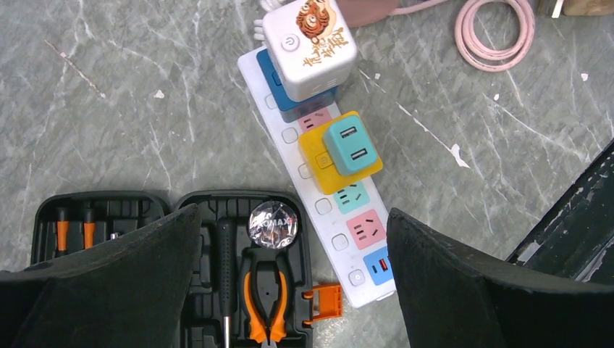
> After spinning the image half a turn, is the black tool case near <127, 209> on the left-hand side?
No
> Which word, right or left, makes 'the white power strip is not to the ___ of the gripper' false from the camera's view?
Right
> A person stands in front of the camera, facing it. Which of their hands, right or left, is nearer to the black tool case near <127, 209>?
Right
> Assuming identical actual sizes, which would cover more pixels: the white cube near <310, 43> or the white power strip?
The white cube
